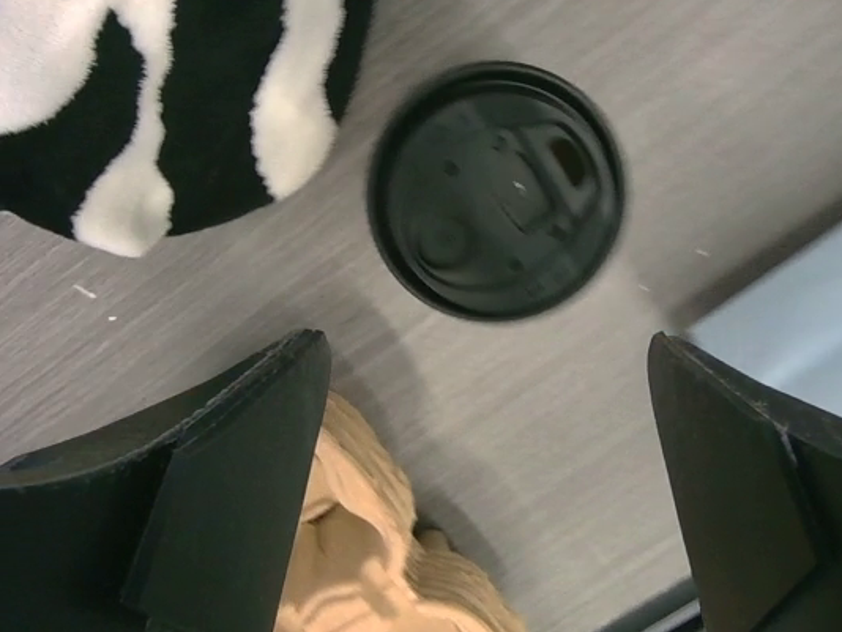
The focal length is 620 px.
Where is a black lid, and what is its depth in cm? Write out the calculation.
Pixel: (497, 191)
Opposite edges: (495, 63), (495, 319)
Apparent size = 319 - 63 = 256 px
Actual size ≈ 8.2 cm
Depth = focal length × actual size / apparent size = 620 × 8.2 / 256 = 19.9 cm
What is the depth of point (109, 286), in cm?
29.8
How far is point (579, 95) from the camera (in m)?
0.200
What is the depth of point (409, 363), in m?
0.320
